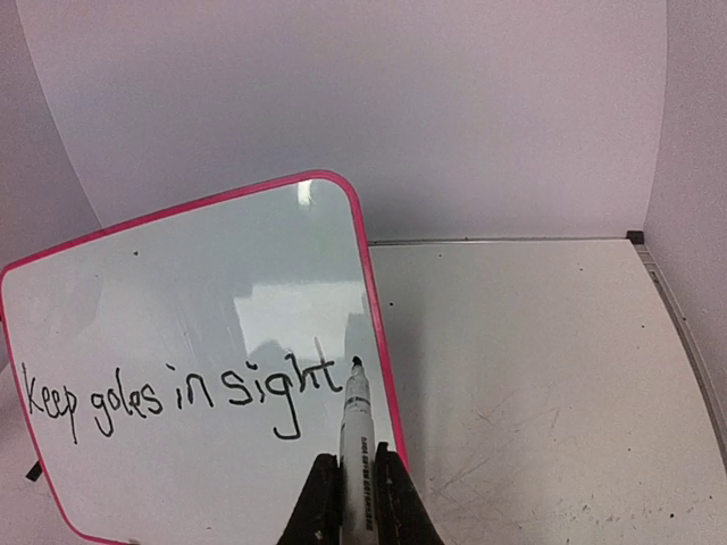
Give the depth of the spot at pixel (x=501, y=207) relative to the camera.
=> around 57.5 cm
From this vantage point, how far off is the spot at pixel (x=412, y=419)?
=> around 36.4 cm
What's the z-distance of the spot at pixel (x=300, y=109) from the camera?
=> around 55.4 cm
Tell me if the spot at pixel (x=262, y=520) is nearer to the camera than 40 cm. Reply YES or NO.
=> YES
If I'm looking through this camera, how far away is the spot at pixel (x=258, y=488)?
=> around 24.7 cm
What depth would a depth sensor at the camera report for the spot at pixel (x=663, y=114)?
=> around 40.4 cm
What distance separates the spot at pixel (x=215, y=228) from the camera?
=> around 23.0 cm
Compute the norm of the vector from the spot at pixel (x=412, y=419) to the spot at pixel (x=215, y=228).
=> around 25.9 cm
